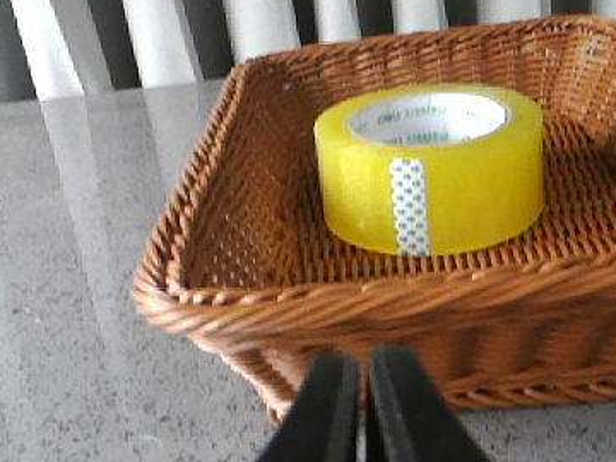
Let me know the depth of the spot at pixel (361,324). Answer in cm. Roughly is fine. Approximately 25 centimeters
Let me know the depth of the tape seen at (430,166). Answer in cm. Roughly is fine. Approximately 36 centimeters
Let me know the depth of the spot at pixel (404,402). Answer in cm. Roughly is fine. Approximately 9 centimeters
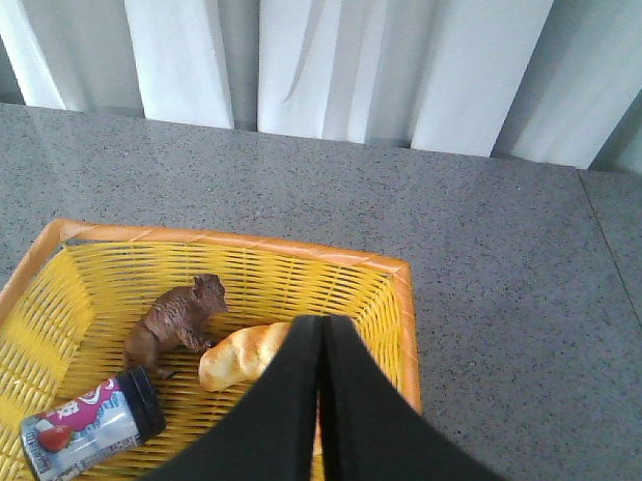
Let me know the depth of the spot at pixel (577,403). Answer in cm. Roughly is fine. Approximately 42 centimeters
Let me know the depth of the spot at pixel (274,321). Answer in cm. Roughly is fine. Approximately 43 centimeters
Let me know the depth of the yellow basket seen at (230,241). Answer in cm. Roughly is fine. Approximately 41 centimeters
